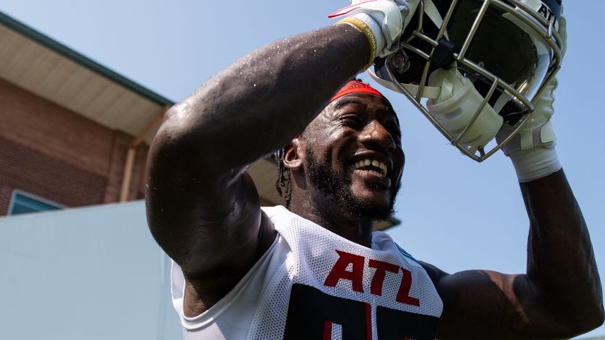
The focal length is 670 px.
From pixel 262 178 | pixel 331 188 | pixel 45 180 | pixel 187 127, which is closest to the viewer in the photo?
pixel 187 127

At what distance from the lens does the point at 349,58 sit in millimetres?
1481

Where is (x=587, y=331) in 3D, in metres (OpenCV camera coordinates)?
(0.92, 0.52, 2.11)

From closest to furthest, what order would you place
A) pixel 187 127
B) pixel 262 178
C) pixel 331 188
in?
1. pixel 187 127
2. pixel 331 188
3. pixel 262 178

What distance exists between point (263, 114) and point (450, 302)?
3.71 feet

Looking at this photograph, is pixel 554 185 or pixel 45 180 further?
pixel 45 180

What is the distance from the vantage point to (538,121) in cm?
207

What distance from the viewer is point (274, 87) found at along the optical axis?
1357 millimetres

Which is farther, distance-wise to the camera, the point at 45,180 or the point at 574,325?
the point at 45,180

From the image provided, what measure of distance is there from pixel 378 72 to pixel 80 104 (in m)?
12.9

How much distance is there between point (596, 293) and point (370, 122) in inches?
36.5

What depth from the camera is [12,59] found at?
1281cm

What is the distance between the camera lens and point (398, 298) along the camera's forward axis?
6.02ft

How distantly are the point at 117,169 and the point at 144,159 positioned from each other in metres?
0.88

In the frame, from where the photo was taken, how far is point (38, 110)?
44.5 feet

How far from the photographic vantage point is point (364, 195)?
1868mm

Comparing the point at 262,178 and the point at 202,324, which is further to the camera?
the point at 262,178

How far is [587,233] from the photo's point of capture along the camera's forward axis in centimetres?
213

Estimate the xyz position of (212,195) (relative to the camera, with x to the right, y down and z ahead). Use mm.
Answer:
(-178, 52, 1346)

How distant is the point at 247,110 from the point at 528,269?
4.28 ft

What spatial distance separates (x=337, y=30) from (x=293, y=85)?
0.22 meters

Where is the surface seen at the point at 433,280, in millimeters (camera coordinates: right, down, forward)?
(431, 365, 2194)

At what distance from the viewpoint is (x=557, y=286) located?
6.86 ft
